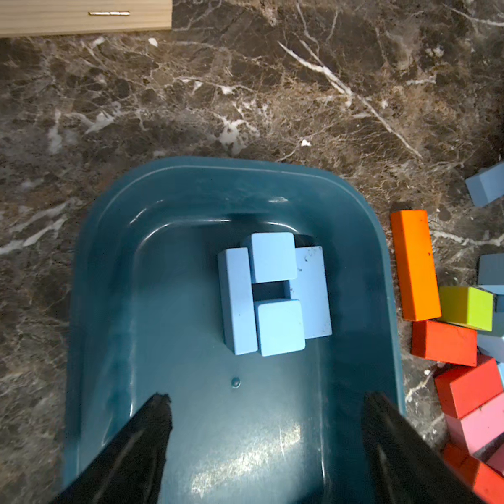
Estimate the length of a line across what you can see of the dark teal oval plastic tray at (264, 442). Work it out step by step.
True size ≈ 16.5 cm
Edges: (70, 326), (398, 339)
Size in the image = √((398 - 70)² + (339 - 326)²) = 328 px
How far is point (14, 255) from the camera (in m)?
0.166
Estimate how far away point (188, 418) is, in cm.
18.1
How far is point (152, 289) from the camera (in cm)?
18.4
